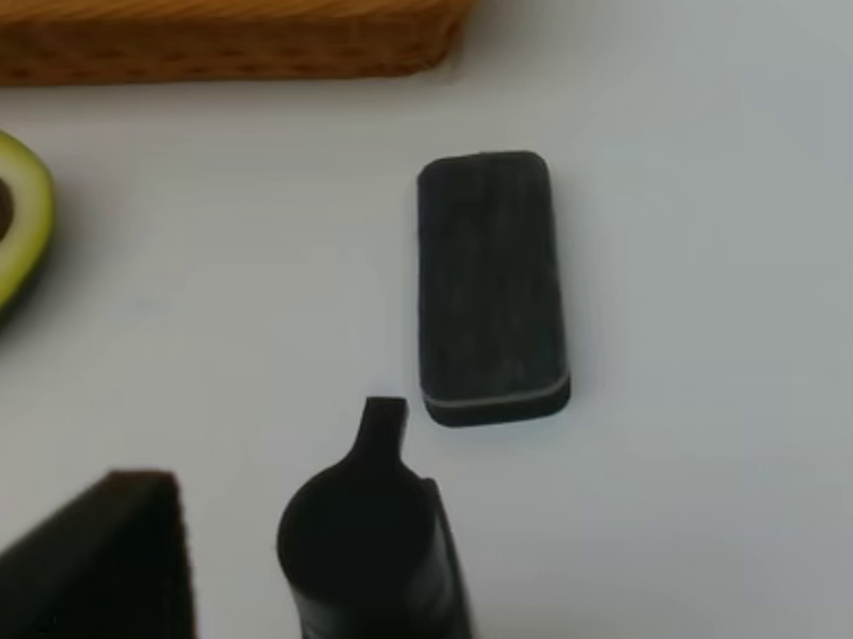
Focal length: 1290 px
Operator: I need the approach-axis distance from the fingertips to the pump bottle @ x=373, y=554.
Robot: That'd be 108 millimetres.
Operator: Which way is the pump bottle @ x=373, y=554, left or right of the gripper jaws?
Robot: I'm going with left.
